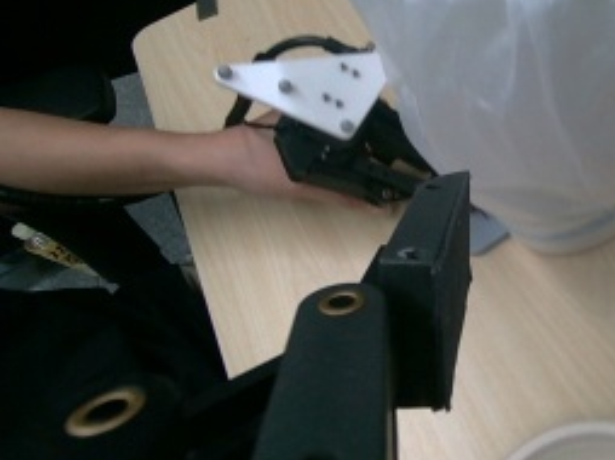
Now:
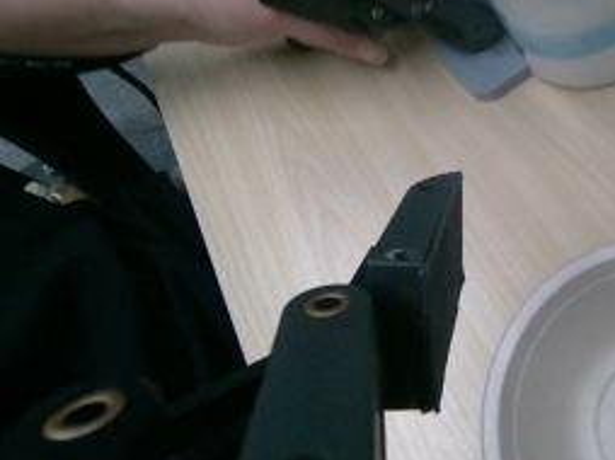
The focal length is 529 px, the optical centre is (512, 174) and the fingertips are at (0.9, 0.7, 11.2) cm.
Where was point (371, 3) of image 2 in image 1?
[382, 185]
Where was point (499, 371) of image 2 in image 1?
out of view
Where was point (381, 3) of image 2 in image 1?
[390, 184]
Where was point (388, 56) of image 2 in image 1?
[393, 212]
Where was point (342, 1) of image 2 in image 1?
[359, 183]
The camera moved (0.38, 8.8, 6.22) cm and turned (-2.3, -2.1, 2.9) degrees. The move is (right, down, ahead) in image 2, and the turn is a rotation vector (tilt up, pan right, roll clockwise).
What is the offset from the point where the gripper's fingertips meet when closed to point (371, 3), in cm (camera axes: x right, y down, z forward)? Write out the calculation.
Same point in image 1: (382, 185)
Lens distortion: small
Corrected for the turn = (382, 185) rotated by (2.3, 2.1, -2.9) degrees = (403, 170)
Shift in y = 170 − 3 = 167 px
Pixels from centre = 170 − 174 = -4 px
Depth = (focal length × move down − pixels from centre × move ahead) / shift = (529 × 8.8 − (-4) × 6.22) / 167 = (4655.2 − (-24.88)) / 167 = 4680.08 / 167 = 28.0 cm
Right of the camera = (x − centre x) × depth / focal length = (371 − 512) × 28.0 / 529 = -7.5 cm
Down from the camera = (y − centre y) × depth / focal length = (3 − 174) × 28.0 / 529 = -9.1 cm
Offset = (right, down, depth) − fingertips = (-7.5, -9.1, 28.0) − (0.9, 0.7, 11.2) = (-8.4, -9.8, 16.8) cm
Between the fingers? no
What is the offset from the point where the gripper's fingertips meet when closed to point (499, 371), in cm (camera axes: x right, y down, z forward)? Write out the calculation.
Same point in image 1: out of view, so can't triangulate
Estimated depth ≈ 19.5 cm
Right of the camera = (x − centre x) × depth / focal length = (499 − 512) × 19.5 / 529 = -0.5 cm
Down from the camera = (y − centre y) × depth / focal length = (371 − 174) × 19.5 / 529 = 7.3 cm
Offset = (right, down, depth) − fingertips = (-0.5, 7.3, 19.5) − (0.9, 0.7, 11.2) = (-1.4, 6.6, 8.3) cm
Between the fingers? no
